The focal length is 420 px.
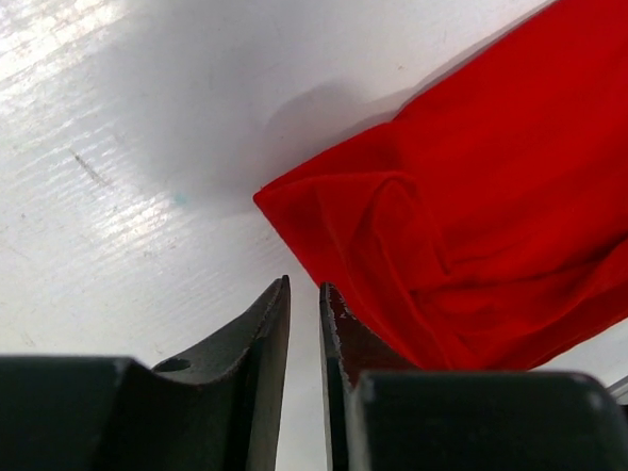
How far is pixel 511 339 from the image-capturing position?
26.5 centimetres

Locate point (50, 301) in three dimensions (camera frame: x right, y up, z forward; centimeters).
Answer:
(-11.0, -2.7, 17.3)

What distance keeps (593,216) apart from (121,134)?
24.9 centimetres

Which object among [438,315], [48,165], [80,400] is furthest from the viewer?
[438,315]

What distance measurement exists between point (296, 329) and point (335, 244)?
61 millimetres

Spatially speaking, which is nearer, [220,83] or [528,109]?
[220,83]

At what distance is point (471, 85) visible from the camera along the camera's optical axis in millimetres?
180

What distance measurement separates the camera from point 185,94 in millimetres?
150

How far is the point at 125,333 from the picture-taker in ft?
0.628

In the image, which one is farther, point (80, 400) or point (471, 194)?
point (471, 194)

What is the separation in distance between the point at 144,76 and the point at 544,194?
19.8 cm

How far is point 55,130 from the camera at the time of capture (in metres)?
0.144

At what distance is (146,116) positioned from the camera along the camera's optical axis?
0.493ft

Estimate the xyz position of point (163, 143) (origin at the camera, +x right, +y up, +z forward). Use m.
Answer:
(-0.056, 0.034, 0.156)

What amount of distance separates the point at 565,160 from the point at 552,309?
3.61 inches

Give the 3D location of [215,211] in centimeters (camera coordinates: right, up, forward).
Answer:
(-4.1, 1.0, 17.6)

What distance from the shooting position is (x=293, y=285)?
20.7 centimetres

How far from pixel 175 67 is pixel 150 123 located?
22 mm

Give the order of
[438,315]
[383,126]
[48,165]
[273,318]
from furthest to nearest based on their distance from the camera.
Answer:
1. [438,315]
2. [383,126]
3. [48,165]
4. [273,318]

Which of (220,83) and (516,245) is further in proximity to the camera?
(516,245)

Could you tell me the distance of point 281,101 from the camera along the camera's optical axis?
16.2 centimetres

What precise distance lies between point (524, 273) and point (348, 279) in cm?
11.6

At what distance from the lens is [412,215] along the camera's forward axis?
7.69 inches
